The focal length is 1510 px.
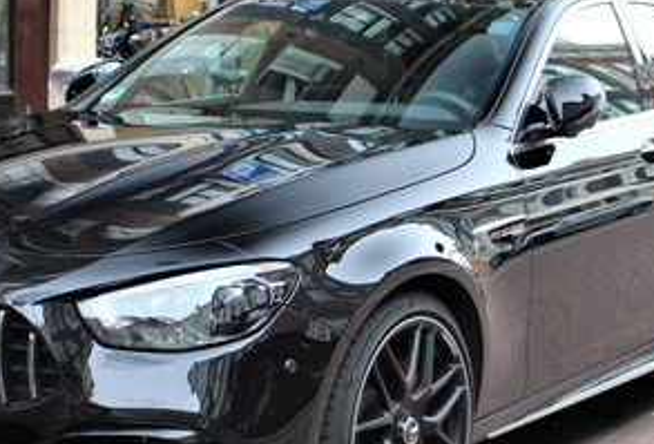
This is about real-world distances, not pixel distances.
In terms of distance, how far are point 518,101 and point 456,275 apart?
2.68ft

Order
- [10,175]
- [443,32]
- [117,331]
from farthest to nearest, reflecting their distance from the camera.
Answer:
1. [443,32]
2. [10,175]
3. [117,331]

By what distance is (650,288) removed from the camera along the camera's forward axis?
209 inches

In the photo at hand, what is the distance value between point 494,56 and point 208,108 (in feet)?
3.14

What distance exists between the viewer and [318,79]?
4.95 m

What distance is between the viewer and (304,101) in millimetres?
4882

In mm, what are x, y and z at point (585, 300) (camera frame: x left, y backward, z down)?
(-832, -4860, 251)

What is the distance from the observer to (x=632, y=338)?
17.2 feet

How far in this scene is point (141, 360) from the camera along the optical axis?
3.50m

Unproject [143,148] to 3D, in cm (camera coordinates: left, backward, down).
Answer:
(54, -441, -22)

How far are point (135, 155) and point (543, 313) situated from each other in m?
1.33

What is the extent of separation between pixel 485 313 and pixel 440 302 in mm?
204

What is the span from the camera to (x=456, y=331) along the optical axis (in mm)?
4166

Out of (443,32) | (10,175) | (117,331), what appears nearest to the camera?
(117,331)

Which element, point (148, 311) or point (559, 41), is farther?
point (559, 41)

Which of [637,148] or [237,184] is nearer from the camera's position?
[237,184]

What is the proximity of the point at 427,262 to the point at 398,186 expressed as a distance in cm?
23

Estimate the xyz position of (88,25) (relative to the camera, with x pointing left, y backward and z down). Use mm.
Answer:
(2022, -12741, -1663)

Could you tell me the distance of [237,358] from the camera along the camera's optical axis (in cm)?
353

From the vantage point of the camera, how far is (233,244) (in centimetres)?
364

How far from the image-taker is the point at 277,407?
359 centimetres

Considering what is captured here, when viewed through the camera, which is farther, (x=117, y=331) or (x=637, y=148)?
(x=637, y=148)

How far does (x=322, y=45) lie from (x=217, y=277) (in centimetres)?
171
